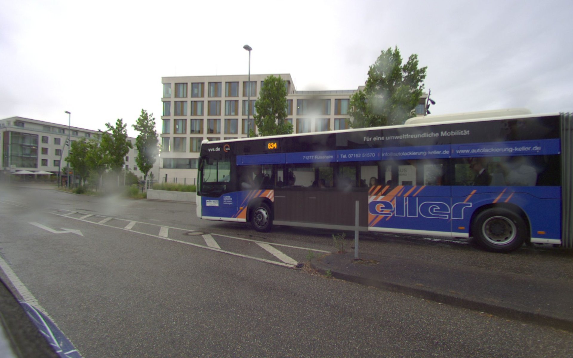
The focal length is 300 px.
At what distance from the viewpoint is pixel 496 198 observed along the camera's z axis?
6.23m

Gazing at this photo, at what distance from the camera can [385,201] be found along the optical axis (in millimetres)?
7241

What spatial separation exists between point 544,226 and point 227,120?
51.1m

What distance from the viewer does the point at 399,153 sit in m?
7.10

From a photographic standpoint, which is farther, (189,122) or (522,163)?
(189,122)

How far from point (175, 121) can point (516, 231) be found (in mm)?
55992

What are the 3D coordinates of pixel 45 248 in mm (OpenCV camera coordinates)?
(-5484, 1596, 6900)

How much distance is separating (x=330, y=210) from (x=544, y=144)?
4.62 metres

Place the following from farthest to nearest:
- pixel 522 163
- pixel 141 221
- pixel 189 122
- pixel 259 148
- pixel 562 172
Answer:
pixel 189 122
pixel 141 221
pixel 259 148
pixel 522 163
pixel 562 172

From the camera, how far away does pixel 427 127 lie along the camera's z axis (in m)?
6.87

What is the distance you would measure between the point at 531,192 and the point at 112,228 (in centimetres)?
1134

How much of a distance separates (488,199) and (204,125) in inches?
2050

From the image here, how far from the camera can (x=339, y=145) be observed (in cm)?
776

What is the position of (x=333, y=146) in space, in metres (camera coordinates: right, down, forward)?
(1.36, -0.81, 7.84)

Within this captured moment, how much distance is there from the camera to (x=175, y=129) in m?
55.1

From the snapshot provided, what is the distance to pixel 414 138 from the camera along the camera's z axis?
6956mm

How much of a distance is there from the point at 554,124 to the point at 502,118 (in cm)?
86

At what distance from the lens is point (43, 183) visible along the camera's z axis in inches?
2946

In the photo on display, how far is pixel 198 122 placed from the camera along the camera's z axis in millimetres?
54863

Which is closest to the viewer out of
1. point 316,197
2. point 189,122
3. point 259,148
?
point 316,197

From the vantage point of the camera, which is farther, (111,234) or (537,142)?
(111,234)

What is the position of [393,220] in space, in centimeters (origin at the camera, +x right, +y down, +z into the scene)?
(267, 100, 714)
